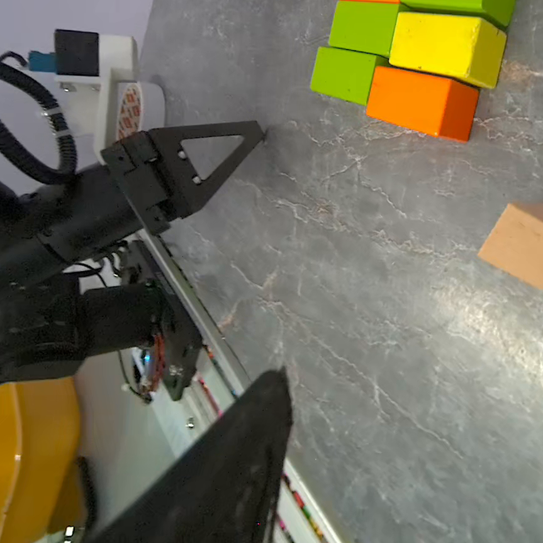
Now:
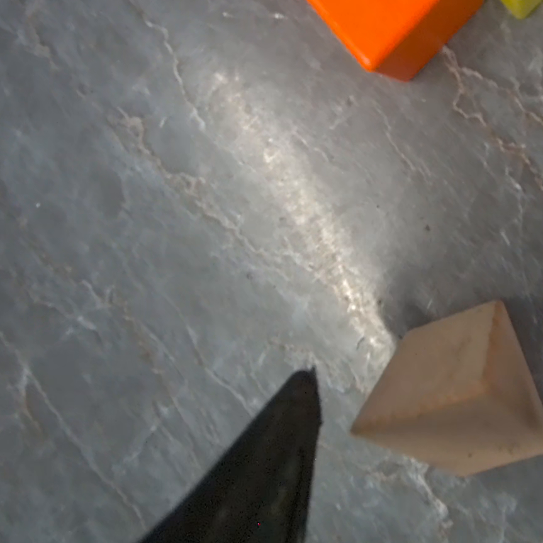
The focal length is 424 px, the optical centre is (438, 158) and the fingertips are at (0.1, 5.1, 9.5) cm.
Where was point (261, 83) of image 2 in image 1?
[419, 182]
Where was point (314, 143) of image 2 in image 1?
[446, 191]
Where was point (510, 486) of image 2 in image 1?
out of view
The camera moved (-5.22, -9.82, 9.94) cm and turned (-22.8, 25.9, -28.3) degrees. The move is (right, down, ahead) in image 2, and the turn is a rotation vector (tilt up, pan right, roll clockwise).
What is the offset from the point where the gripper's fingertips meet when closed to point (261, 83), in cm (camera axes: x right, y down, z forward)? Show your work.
In image 1: (419, 182)
Lens distortion: small
Without the rotation = (419, 182) rotated by (22.8, -25.9, 28.3) degrees = (242, -67)
Disparity in y = -67 - 83 = -150 px
Pixels from centre = -67 - 158 = -225 px
Depth = (focal length * move down - pixels from centre * move ahead) / disparity = (424 * (-9.82) - (-225) * 9.94) / (-150) = (-4163.68 - (-2236.5)) / (-150) = -1927.18 / (-150) = 12.8 cm
Right of the camera ~ -5.4 cm
Down from the camera ~ -2.1 cm
Offset = (right, down, depth) - fingertips = (-5.4, -2.1, 12.8) - (0.1, 5.1, 9.5) = (-5.5, -7.2, 3.3) cm
Is that point where the fingertips would close? no
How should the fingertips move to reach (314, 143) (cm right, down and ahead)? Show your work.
In image 1: (446, 191)
Lens distortion: small
Without the rotation = (446, 191) rotated by (22.8, -25.9, 28.3) degrees = (269, -38)
Disparity in y = -38 - 143 = -181 px
Pixels from centre = -38 - 158 = -196 px
Depth = (focal length * move down - pixels from centre * move ahead) / disparity = (424 * (-9.82) - (-196) * 9.94) / (-181) = (-4163.68 - (-1948.24)) / (-181) = -2215.44 / (-181) = 12.2 cm
Right of the camera = (x - centre x) * depth / focal length = (314 - 438) * 12.2 / 424 = -3.6 cm
Down from the camera = (y - centre y) * depth / focal length = (143 - 158) * 12.2 / 424 = -0.4 cm
Offset = (right, down, depth) - fingertips = (-3.6, -0.4, 12.2) - (0.1, 5.1, 9.5) = (-3.7, -5.5, 2.7) cm
Is that point where the fingertips would close? no
